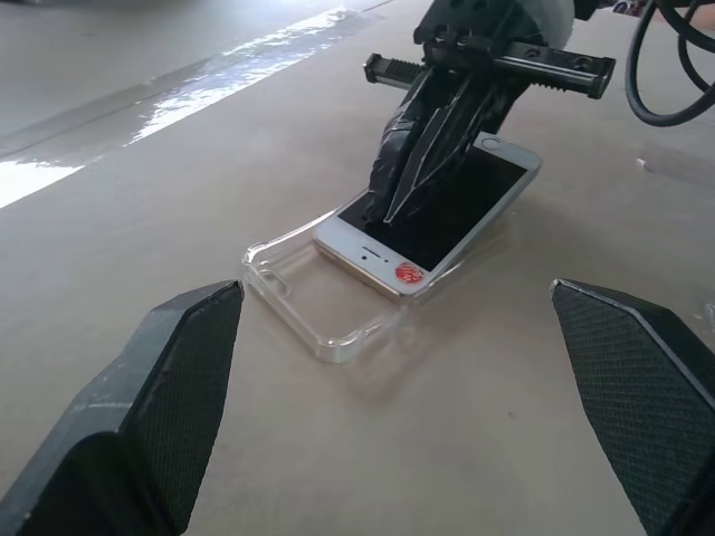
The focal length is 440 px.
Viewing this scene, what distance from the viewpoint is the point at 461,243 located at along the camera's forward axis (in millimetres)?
186

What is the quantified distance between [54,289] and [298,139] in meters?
0.154

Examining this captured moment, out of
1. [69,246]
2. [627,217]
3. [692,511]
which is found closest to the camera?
[692,511]

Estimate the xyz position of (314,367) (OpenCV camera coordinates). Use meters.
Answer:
(-0.016, 0.035, 0.157)

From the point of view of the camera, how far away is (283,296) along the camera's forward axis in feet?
0.589

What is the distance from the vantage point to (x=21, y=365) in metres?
0.147

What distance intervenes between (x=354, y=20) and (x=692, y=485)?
0.476 metres

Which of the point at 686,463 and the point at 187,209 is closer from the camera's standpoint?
the point at 686,463

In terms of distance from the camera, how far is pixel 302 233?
206 mm

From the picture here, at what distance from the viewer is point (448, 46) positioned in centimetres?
17.8

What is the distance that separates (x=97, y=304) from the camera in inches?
6.64

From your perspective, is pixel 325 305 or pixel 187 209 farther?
pixel 187 209

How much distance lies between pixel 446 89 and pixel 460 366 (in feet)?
0.388

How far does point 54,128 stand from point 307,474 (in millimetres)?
253

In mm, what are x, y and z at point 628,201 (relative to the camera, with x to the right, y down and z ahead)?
(152, -38, 244)

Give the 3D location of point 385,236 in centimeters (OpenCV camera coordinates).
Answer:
(1.2, -1.4, 18.8)

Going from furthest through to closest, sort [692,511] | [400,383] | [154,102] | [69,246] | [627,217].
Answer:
1. [154,102]
2. [627,217]
3. [69,246]
4. [400,383]
5. [692,511]

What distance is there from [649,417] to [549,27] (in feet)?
0.568

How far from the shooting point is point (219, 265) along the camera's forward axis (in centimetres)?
18.8

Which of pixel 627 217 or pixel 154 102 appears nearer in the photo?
pixel 627 217

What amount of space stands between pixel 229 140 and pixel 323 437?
190 millimetres

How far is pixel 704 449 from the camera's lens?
5.9 centimetres

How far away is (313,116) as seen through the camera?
0.944ft
